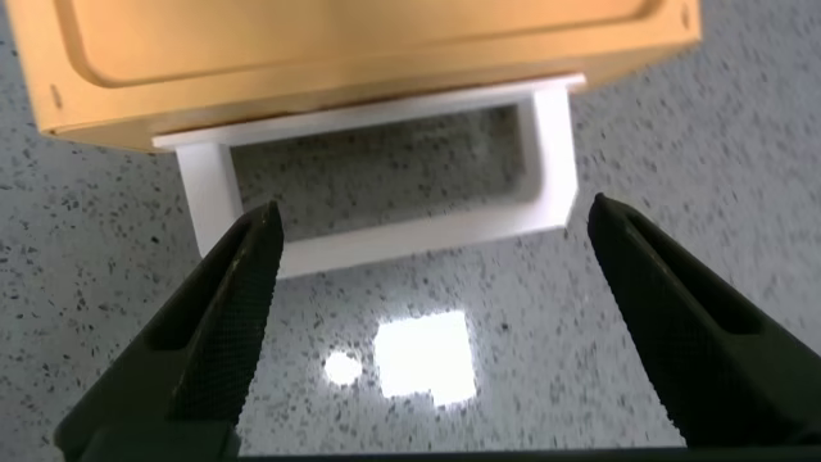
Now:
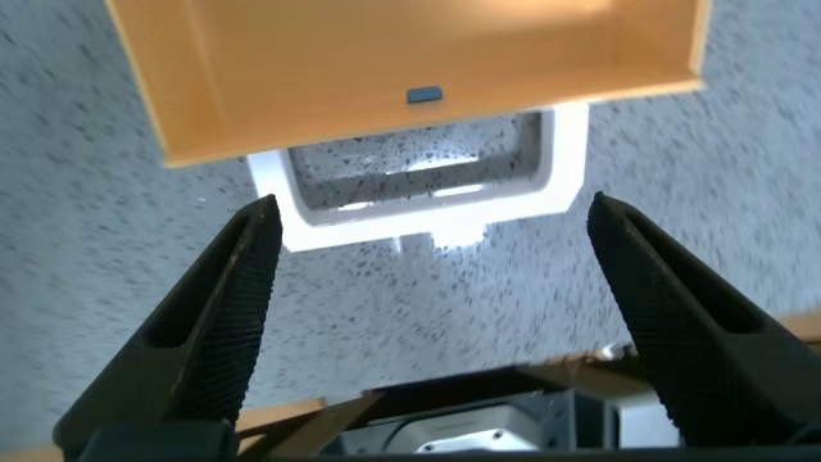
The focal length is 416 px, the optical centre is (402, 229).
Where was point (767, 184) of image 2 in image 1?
out of view
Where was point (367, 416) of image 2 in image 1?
out of view
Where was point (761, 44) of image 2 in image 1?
hidden
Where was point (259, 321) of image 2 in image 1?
on the gripper
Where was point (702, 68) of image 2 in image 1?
hidden
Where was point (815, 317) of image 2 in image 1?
out of view
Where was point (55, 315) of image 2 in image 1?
out of view
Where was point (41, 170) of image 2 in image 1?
out of view
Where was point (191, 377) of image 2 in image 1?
on the gripper
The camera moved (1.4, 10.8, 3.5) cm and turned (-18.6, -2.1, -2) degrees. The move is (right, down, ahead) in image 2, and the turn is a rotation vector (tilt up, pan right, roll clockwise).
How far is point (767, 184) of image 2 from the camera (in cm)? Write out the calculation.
In image 1: out of view, so can't triangulate
Estimated depth: about 23.7 cm
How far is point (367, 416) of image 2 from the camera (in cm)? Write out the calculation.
In image 1: out of view, so can't triangulate
Estimated depth: about 36.4 cm
